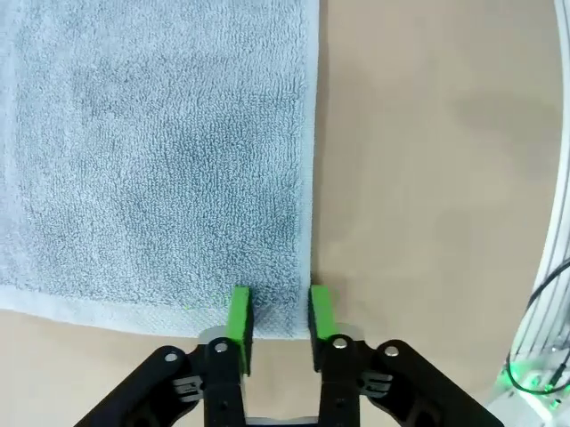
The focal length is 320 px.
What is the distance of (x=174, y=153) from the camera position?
13.8 centimetres

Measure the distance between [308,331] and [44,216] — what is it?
15.9 centimetres

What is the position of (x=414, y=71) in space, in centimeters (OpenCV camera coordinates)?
(6.0, -6.7, 12.9)

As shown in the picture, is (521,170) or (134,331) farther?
(134,331)

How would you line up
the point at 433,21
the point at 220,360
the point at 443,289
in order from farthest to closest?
the point at 443,289
the point at 433,21
the point at 220,360

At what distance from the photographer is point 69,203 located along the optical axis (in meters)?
0.144

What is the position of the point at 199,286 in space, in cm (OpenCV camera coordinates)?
(-4.2, 3.4, 15.5)

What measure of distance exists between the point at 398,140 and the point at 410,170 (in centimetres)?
1.5

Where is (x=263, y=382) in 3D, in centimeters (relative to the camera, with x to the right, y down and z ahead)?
(-1.2, 9.5, 17.1)

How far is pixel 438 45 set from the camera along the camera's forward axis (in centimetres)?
12.5

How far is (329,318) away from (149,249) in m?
0.092

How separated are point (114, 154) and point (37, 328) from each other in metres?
0.141

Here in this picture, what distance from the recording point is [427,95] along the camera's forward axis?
0.432 ft

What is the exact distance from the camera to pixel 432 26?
123mm

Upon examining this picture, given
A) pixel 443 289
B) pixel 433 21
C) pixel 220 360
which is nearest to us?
pixel 220 360

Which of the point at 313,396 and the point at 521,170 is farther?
the point at 313,396

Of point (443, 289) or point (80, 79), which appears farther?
point (443, 289)

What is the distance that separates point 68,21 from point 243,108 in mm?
112

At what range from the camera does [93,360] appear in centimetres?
17.1

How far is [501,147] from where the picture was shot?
0.449ft

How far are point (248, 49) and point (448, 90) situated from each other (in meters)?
0.094

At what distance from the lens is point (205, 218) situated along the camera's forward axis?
14.7cm

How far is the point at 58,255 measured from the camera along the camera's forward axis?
0.152 m
